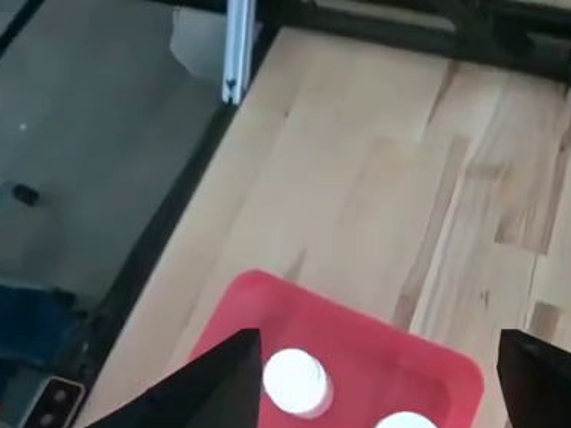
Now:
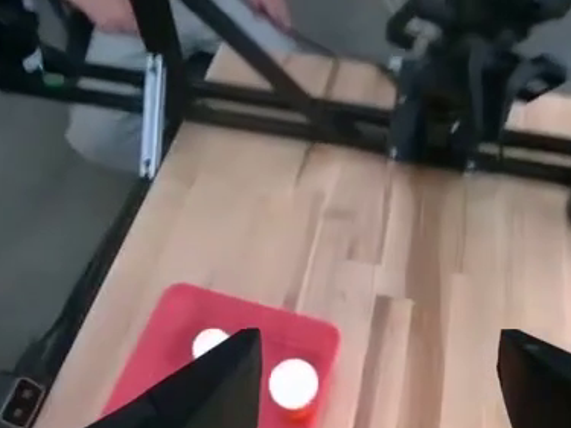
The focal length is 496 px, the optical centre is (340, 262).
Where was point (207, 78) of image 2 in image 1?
out of view
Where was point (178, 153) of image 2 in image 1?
[272, 72]
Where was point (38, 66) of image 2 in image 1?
out of view
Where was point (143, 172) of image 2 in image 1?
[227, 96]
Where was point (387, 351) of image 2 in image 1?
hidden
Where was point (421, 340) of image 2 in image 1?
out of view
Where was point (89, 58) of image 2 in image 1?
out of view
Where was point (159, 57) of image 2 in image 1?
out of view
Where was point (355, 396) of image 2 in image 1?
out of view
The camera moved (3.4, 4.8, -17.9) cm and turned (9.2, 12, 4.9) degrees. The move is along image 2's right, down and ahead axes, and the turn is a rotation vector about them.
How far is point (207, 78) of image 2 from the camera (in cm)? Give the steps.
In image 1: out of view, so can't triangulate
Estimated depth ≈ 75.0 cm
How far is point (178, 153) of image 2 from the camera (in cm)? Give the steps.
In image 1: (272, 72)
Lens distortion: small
With the camera's turn undone = (272, 72) rotated by (-9.2, -12, -4.9) degrees = (154, 162)
Parallax in x = 154 - 178 = -24 px
Pixels from centre = 154 - 340 = -186 px
Depth = (focal length · move right - pixels from centre · move ahead) / parallax = (496 · 3.4 - (-186) · (-17.9)) / (-24) = (1686.4 - 3329.4) / (-24) = -1643 / (-24) = 68.5 cm
